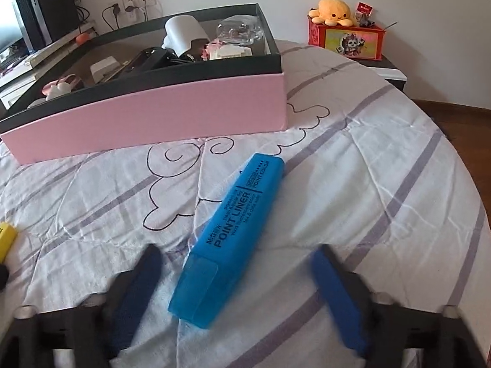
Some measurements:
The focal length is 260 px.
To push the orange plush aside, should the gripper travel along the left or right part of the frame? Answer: right
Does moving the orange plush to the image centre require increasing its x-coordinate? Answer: no
